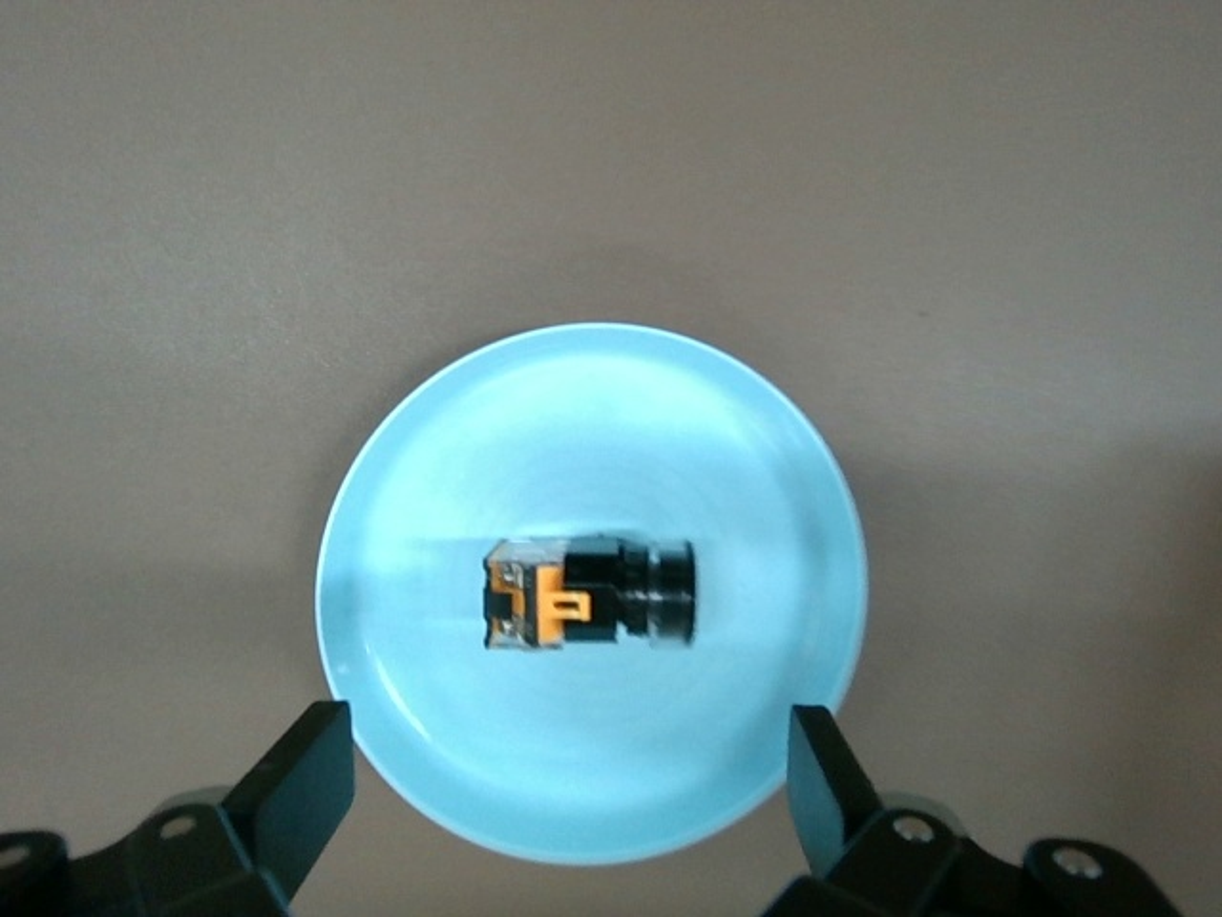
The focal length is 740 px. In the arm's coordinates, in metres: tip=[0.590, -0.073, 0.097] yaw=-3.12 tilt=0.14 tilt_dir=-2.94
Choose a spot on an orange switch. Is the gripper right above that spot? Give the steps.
Orange switch: pixel (589, 595)
Going straight down, the gripper lands at: (555, 654)
Error right in the picture ≈ 0.010 m
Error up in the picture ≈ 0.019 m
Picture right, in the arm's axes = (cos(yaw), sin(yaw)) = (cos(-3.12), sin(-3.12)) = (-1.000, -0.022)
Picture up, in the arm's axes = (-sin(yaw), cos(yaw)) = (0.022, -1.000)
Move = error right × picture right + error up × picture up = 0.010 × (-1.000, -0.022) + 0.019 × (0.022, -1.000) = (-0.010, -0.019) m
New position = tip + move = (0.590, -0.073) + (-0.010, -0.019) = (0.580, -0.092) m
Distance to move = √((-0.010)² + (-0.019)²) = 0.021 m
Lined up (within 0.02 m)? 0.021 ≥ 0.02, so no
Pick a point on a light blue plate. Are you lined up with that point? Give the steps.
Light blue plate: pixel (384, 554)
Going straight down, the gripper lands at: (555, 654)
Error right in the picture ≈ -0.055 m
Error up in the picture ≈ 0.028 m
Picture right, in the arm's axes = (cos(yaw), sin(yaw)) = (cos(-3.12), sin(-3.12)) = (-1.000, -0.022)
Picture up, in the arm's axes = (-sin(yaw), cos(yaw)) = (0.022, -1.000)
Move = error right × picture right + error up × picture up = -0.055 × (-1.000, -0.022) + 0.028 × (0.022, -1.000) = (0.056, -0.027) m
New position = tip + move = (0.590, -0.073) + (0.056, -0.027) = (0.646, -0.100) m
Distance to move = √(0.056² + (-0.027)²) = 0.062 m
Lined up (within 0.02 m)? 0.062 ≥ 0.02, so no
